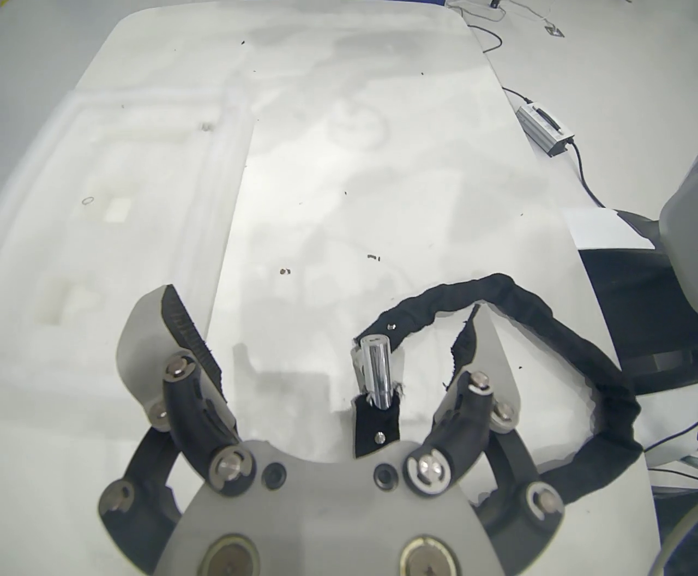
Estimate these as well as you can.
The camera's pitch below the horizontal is 67°.
